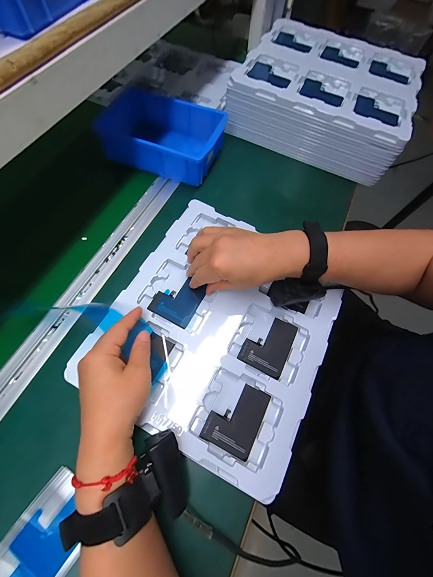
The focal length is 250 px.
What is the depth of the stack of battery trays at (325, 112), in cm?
50.8
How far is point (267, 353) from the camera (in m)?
0.336
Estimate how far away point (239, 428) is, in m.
0.297
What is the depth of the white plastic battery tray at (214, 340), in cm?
34.0
